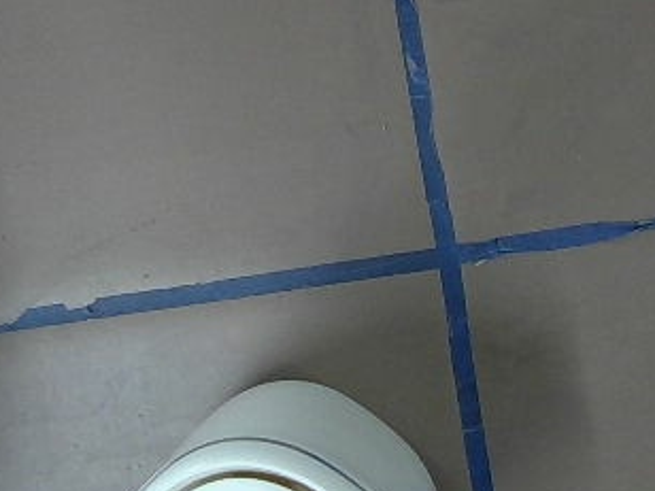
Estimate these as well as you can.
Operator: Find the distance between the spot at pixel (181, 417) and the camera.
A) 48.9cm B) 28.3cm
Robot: A
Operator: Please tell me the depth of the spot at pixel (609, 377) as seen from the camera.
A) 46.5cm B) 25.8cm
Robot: A
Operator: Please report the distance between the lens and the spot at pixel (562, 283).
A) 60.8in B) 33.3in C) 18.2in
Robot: C
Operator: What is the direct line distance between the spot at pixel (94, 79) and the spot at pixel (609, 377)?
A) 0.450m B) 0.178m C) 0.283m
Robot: C
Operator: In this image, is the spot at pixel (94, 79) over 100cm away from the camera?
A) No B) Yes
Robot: A
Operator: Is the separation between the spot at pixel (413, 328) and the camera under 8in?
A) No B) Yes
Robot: A
